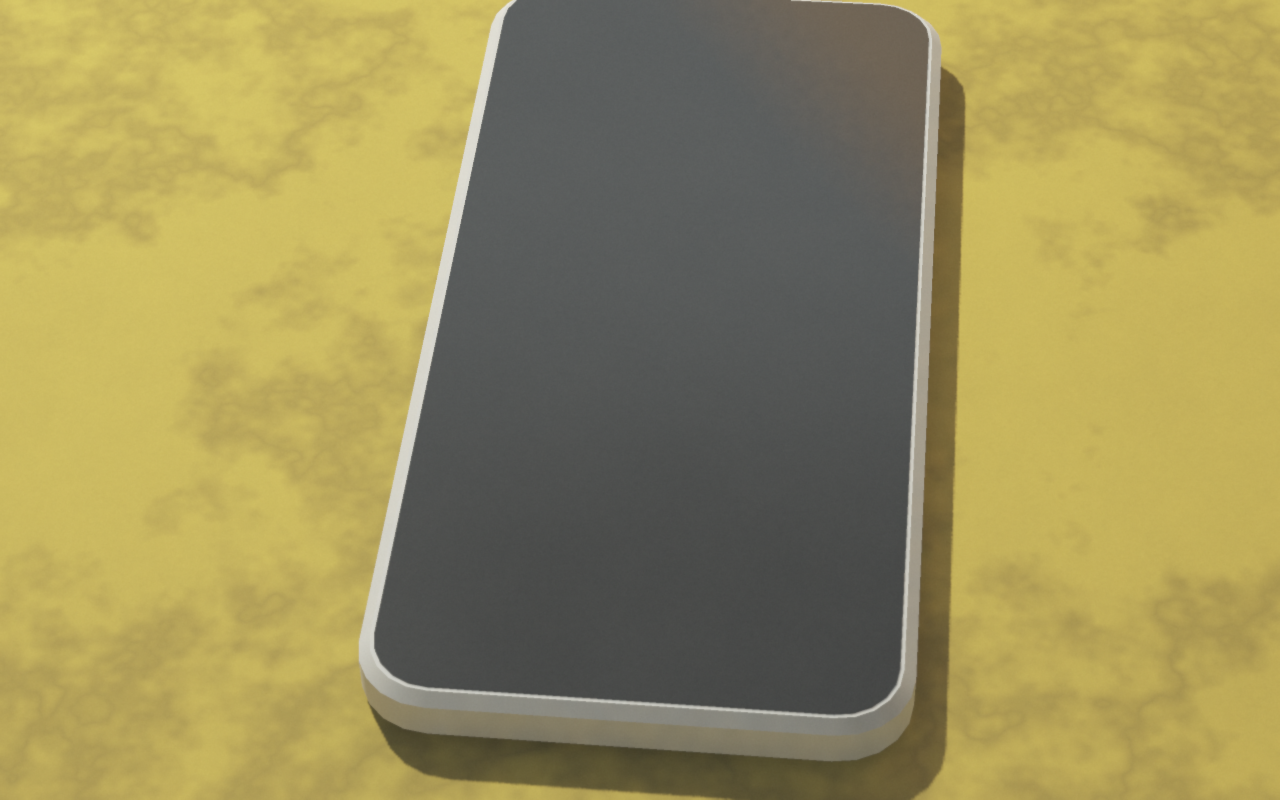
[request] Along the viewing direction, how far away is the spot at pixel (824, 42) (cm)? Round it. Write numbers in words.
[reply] forty-four centimetres
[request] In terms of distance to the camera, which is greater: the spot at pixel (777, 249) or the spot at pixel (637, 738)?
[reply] the spot at pixel (777, 249)
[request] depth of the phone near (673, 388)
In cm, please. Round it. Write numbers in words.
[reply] thirty-nine centimetres
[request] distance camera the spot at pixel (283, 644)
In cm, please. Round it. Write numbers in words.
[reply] thirty-seven centimetres
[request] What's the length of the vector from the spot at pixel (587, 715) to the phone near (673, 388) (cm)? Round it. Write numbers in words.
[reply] six centimetres
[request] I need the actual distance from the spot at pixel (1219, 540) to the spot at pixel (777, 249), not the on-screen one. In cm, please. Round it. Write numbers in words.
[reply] seven centimetres
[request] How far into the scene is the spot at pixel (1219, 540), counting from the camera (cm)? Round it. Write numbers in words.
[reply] thirty-eight centimetres
